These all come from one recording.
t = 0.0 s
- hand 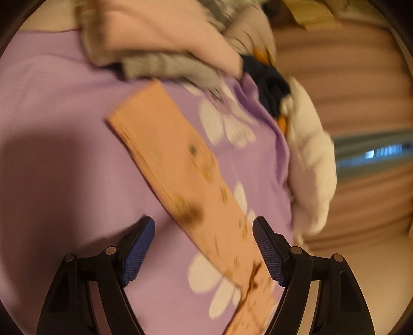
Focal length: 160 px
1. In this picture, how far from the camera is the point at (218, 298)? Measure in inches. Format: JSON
{"value_in": 5.2}
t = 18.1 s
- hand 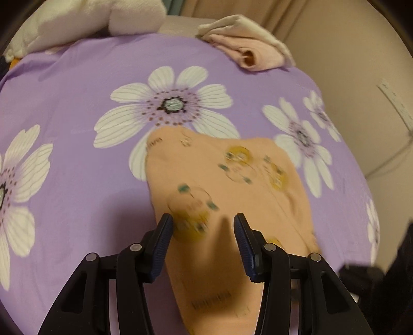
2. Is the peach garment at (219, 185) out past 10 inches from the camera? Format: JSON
{"value": false}
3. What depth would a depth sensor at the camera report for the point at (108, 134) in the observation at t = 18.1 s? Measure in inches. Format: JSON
{"value_in": 7.1}
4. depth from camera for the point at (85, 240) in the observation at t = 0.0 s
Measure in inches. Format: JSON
{"value_in": 2.5}
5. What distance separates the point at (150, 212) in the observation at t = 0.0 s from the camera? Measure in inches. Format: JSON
{"value_in": 4.0}
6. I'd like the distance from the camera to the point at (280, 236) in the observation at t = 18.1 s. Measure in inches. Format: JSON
{"value_in": 5.8}
